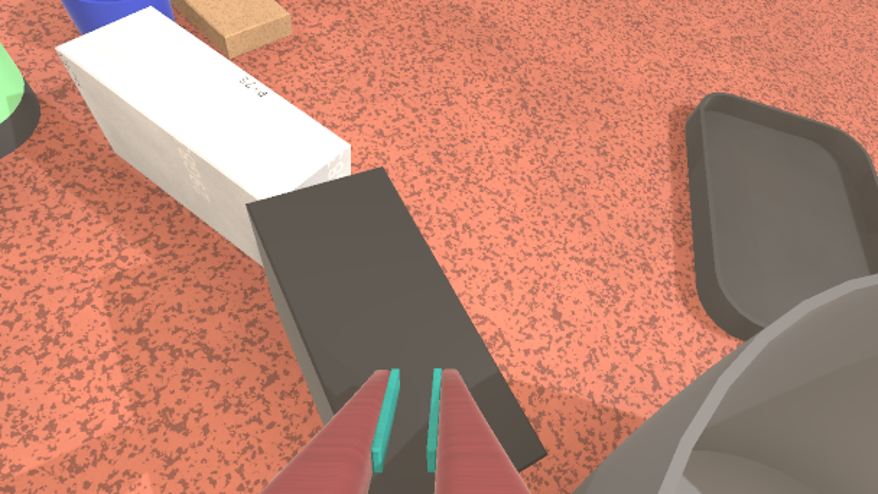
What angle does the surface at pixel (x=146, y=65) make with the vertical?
90 deg

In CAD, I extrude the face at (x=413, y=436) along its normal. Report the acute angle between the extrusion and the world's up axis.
0 deg

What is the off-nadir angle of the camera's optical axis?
33 deg

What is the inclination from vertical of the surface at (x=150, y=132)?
0 deg

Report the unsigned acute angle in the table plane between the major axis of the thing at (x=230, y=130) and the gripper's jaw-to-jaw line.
36 deg

